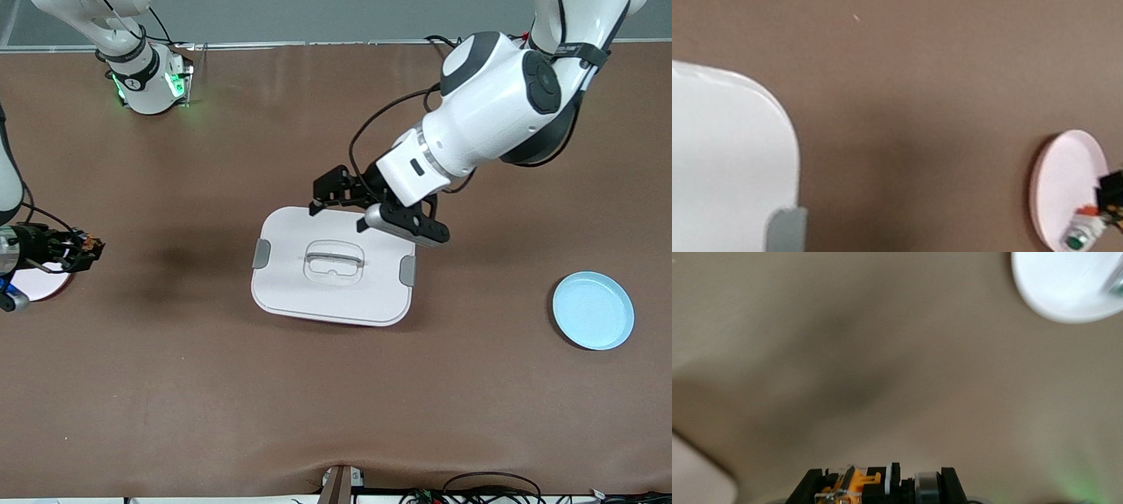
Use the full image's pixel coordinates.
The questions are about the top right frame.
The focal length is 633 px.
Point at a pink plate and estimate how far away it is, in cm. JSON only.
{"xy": [1057, 174], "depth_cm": 87.1}
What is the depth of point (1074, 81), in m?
0.919
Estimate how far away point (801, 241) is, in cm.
43.6
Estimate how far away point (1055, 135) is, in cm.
89.1
